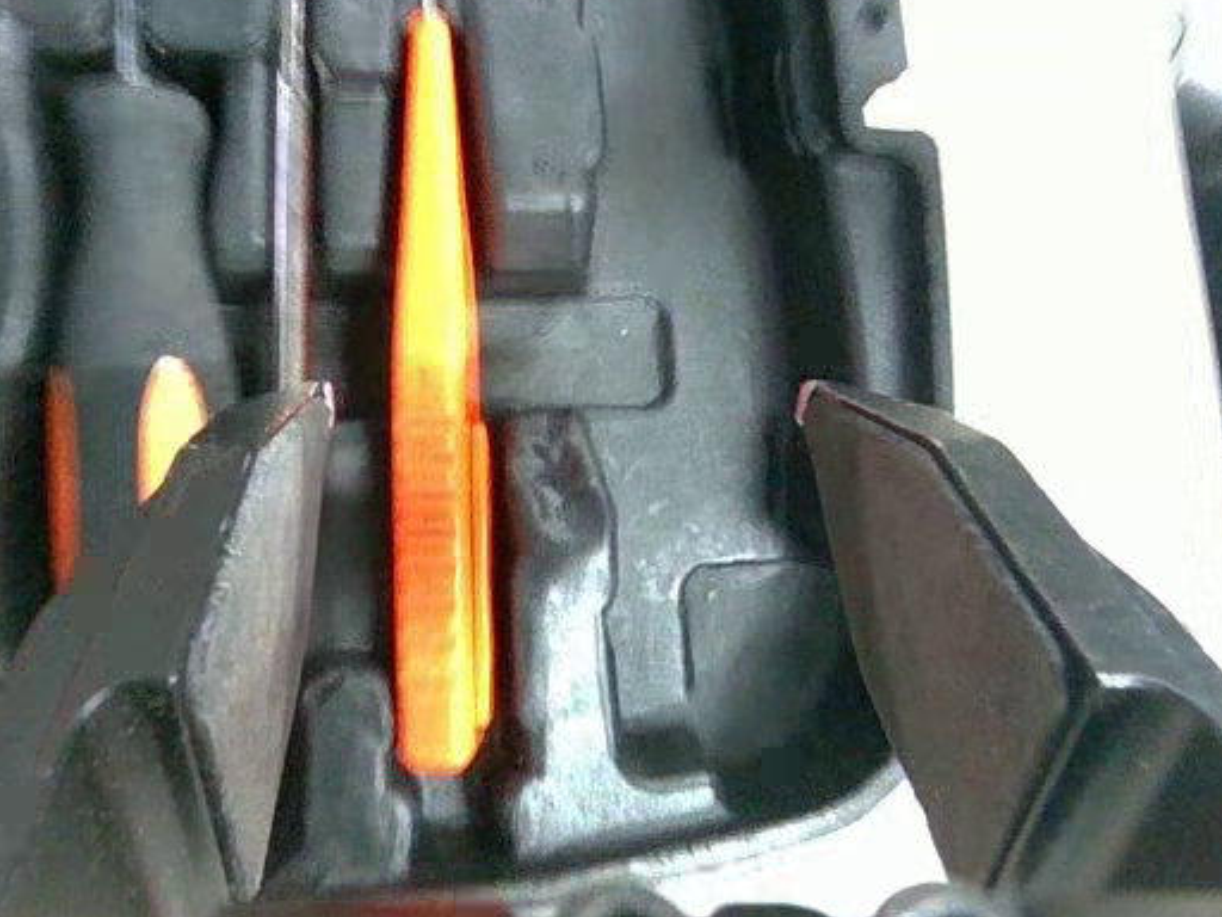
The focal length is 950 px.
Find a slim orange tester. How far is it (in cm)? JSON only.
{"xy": [440, 392], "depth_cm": 12.5}
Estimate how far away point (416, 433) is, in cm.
12.4
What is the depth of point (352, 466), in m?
0.128
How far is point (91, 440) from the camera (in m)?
0.115
